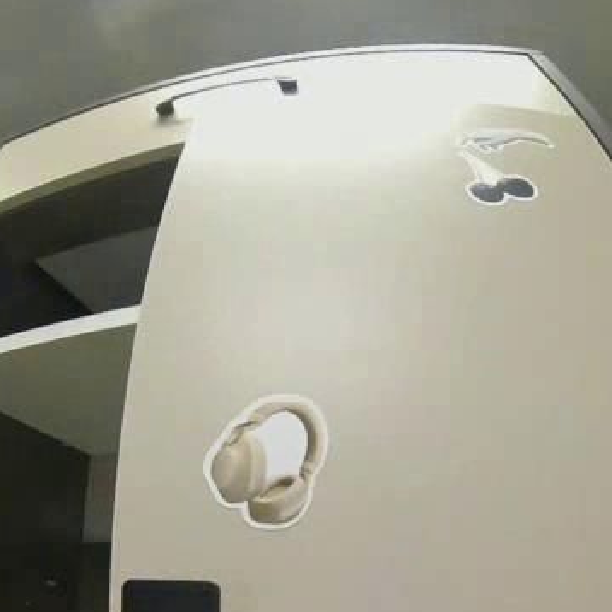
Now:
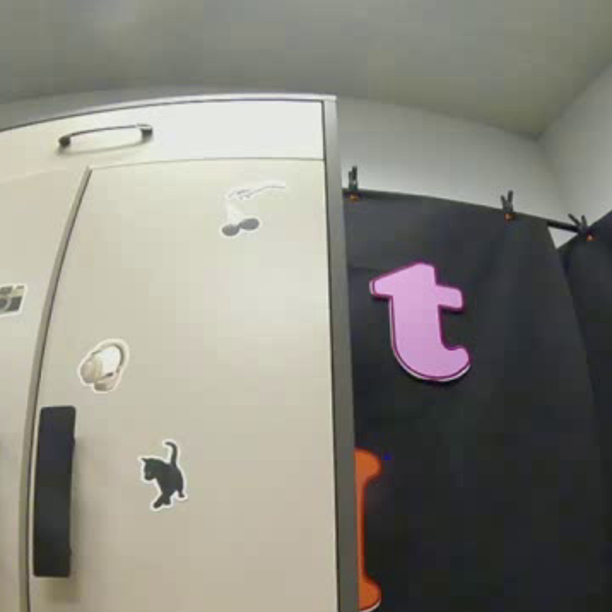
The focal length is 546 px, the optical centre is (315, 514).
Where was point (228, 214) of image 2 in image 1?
[474, 171]
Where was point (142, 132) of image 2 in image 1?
[279, 85]
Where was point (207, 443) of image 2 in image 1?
out of view
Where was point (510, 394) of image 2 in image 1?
out of view
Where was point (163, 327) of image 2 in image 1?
[403, 377]
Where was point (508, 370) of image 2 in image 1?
out of view
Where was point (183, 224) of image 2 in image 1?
[396, 189]
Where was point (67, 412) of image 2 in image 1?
[207, 595]
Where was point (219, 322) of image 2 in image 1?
[519, 366]
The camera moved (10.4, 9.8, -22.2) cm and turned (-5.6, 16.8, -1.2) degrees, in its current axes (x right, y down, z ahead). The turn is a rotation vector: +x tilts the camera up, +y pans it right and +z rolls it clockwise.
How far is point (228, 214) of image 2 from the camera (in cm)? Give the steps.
Match in image 1: (474, 171)
Lens distortion: too large to triangulate
Depth ≈ 44.9 cm
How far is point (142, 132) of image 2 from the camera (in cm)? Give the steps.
Match in image 1: (279, 85)
Lens distortion: too large to triangulate
Depth ≈ 46.2 cm
